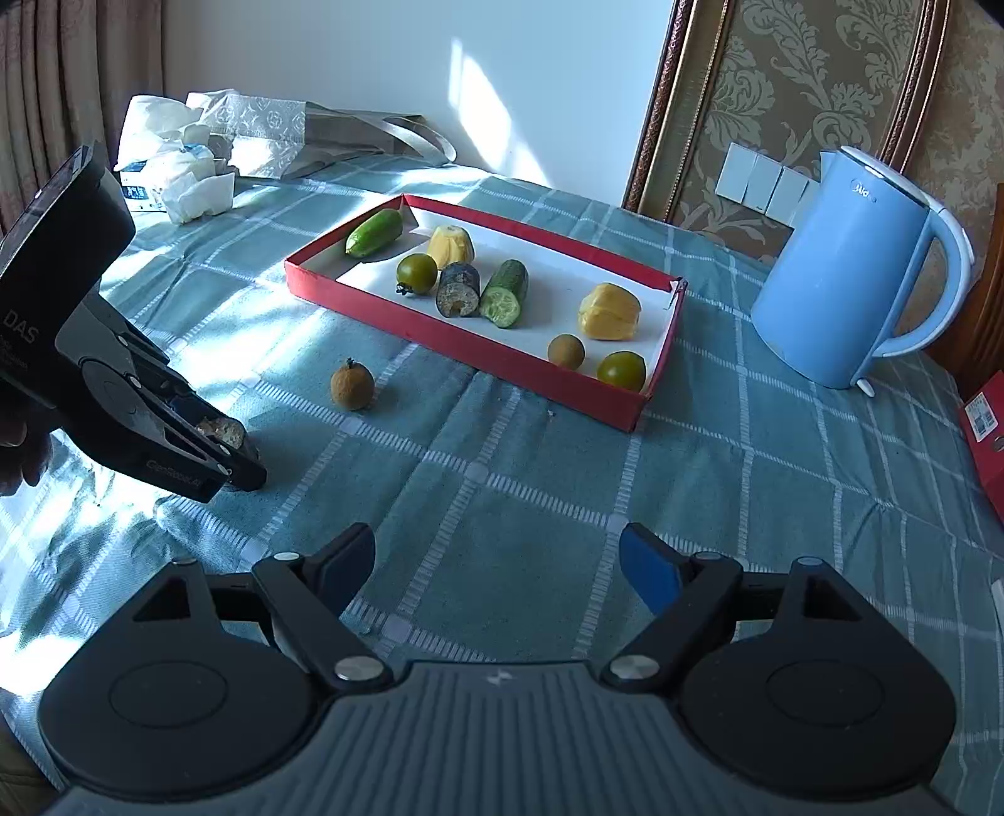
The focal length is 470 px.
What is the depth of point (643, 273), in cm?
42.1
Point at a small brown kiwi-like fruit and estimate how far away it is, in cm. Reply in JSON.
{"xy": [353, 381], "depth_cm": 29.0}
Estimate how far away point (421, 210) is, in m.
0.475
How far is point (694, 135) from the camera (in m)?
0.550
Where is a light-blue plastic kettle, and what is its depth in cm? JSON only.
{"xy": [831, 301], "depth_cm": 35.8}
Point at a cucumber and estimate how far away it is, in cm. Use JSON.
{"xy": [503, 295], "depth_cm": 36.0}
